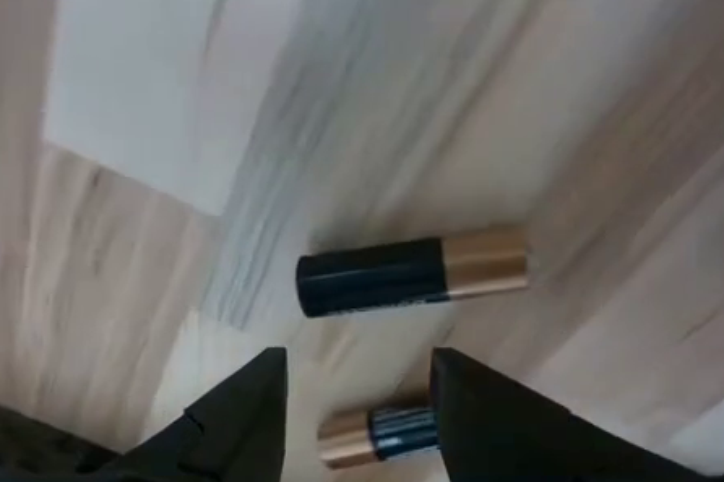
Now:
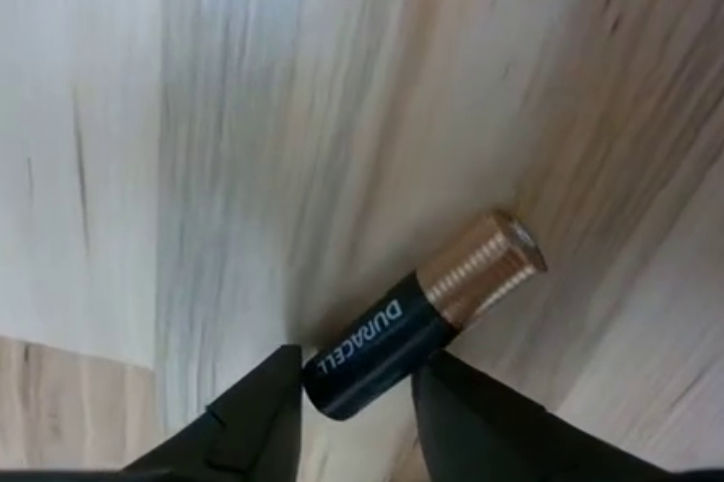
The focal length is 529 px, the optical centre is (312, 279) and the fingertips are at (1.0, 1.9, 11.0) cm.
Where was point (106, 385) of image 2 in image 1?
[167, 225]
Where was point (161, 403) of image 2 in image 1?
[215, 256]
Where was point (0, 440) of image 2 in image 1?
[35, 268]
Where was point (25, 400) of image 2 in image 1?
[77, 228]
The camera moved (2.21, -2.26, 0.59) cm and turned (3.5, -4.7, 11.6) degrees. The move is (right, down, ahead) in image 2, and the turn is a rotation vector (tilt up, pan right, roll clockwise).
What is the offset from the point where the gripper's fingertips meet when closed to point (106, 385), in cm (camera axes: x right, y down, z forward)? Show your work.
Same point in image 1: (167, 225)
Lens distortion: small
Without the rotation = (167, 225) rotated by (-3.5, 4.7, -11.6) degrees = (208, 283)
Parallax in x = 208 - 106 = 102 px
Pixels from centre = 208 - 312 = -104 px
Depth = (focal length * move right - pixels from centre * move ahead) / parallax = (529 * 2.21 - (-104) * 0.59) / 102 = (1169.09 - (-61.36)) / 102 = 1230.45 / 102 = 12.1 cm
Right of the camera = (x - centre x) * depth / focal length = (106 - 312) * 12.1 / 529 = -4.7 cm
Down from the camera = (y - centre y) * depth / focal length = (385 - 279) * 12.1 / 529 = 2.4 cm
Offset = (right, down, depth) - fingertips = (-4.7, 2.4, 12.1) - (1.0, 1.9, 11.0) = (-5.7, 0.5, 1.1) cm
Is that point where the fingertips would close? no
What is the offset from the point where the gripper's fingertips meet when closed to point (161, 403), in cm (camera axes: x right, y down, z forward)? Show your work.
Same point in image 1: (215, 256)
Lens distortion: small
Without the rotation = (215, 256) rotated by (-3.5, 4.7, -11.6) degrees = (260, 304)
Parallax in x = 260 - 161 = 99 px
Pixels from centre = 260 - 312 = -52 px
Depth = (focal length * move right - pixels from centre * move ahead) / parallax = (529 * 2.21 - (-52) * 0.59) / 99 = (1169.09 - (-30.68)) / 99 = 1199.77 / 99 = 12.1 cm
Right of the camera = (x - centre x) * depth / focal length = (161 - 312) * 12.1 / 529 = -3.5 cm
Down from the camera = (y - centre y) * depth / focal length = (403 - 279) * 12.1 / 529 = 2.8 cm
Offset = (right, down, depth) - fingertips = (-3.5, 2.8, 12.1) - (1.0, 1.9, 11.0) = (-4.5, 0.9, 1.1) cm
Is that point where the fingertips would close? maybe
